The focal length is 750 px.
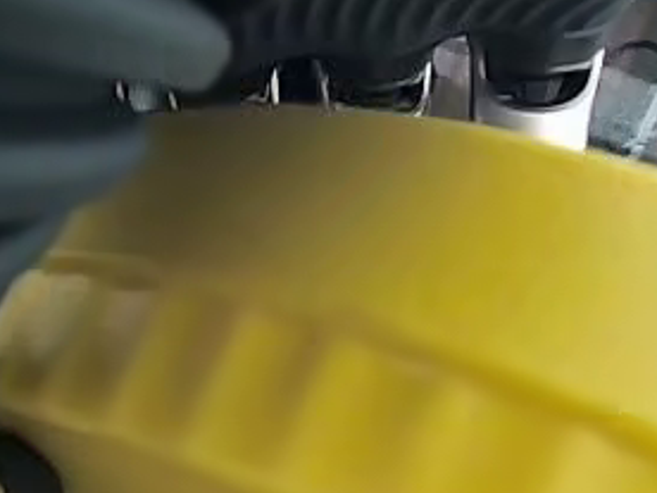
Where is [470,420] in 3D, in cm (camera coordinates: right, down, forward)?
(1.5, 1.8, 7.8)

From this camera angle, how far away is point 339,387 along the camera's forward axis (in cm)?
8.1

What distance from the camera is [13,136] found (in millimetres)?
59

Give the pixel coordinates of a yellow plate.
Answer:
(579, 470)

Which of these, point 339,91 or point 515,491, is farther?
point 339,91

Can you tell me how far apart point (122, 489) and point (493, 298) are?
5.3cm

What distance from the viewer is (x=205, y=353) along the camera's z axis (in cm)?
8.7

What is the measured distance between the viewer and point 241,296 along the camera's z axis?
86 mm

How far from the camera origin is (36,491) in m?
0.100

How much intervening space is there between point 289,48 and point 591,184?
41mm

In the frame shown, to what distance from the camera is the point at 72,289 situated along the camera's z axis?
94mm

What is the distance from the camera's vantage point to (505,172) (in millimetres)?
83

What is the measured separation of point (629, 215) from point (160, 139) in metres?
0.055

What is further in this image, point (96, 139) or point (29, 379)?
point (29, 379)

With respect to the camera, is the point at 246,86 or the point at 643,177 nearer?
the point at 643,177

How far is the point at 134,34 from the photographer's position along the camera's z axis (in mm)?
60

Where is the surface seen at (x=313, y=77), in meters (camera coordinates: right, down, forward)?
(-0.003, -0.030, 0.135)
